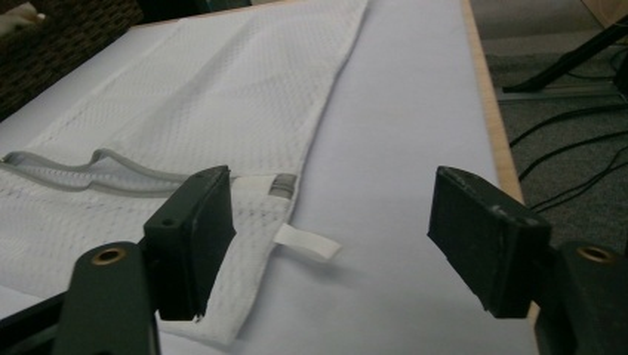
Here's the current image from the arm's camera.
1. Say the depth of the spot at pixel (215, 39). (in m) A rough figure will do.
0.39 metres
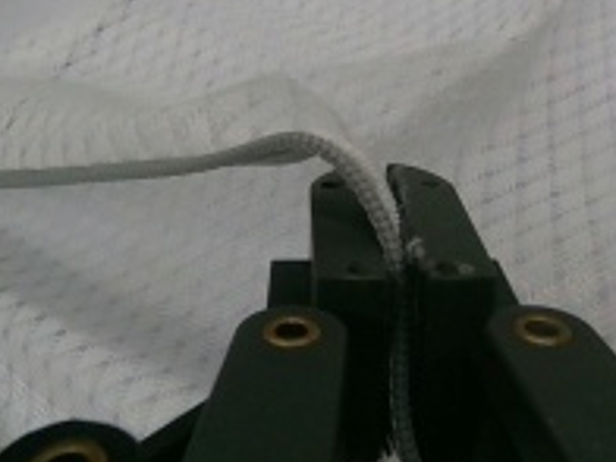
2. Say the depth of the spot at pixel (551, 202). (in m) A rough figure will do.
0.14 metres
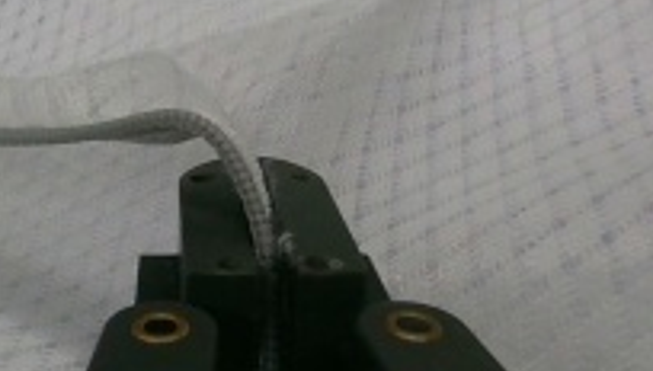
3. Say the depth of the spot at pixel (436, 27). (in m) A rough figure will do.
0.17 metres
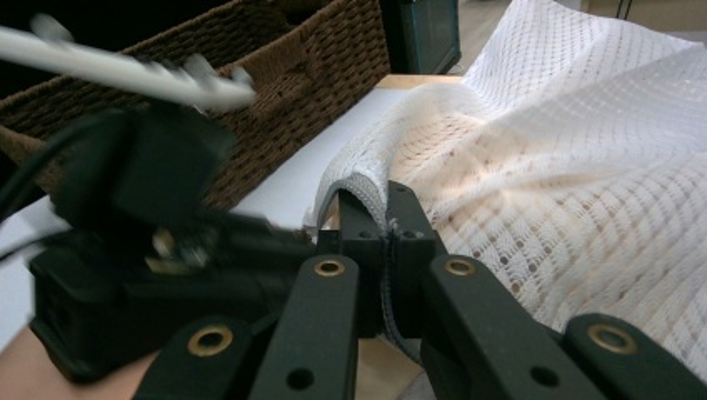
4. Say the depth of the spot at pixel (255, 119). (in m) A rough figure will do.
0.34 metres
